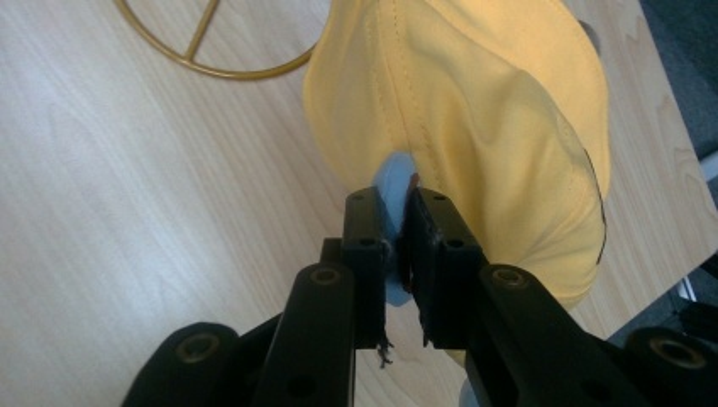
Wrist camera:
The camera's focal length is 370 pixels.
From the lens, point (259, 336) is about 7 centimetres away.
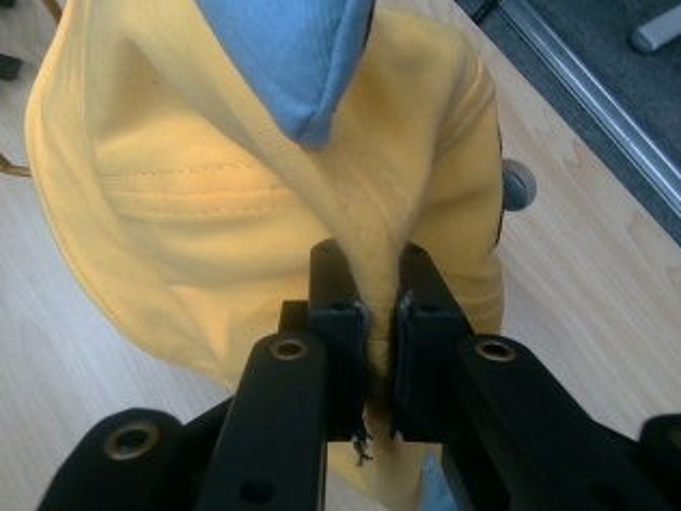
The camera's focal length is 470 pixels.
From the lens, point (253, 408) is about 6 centimetres away.
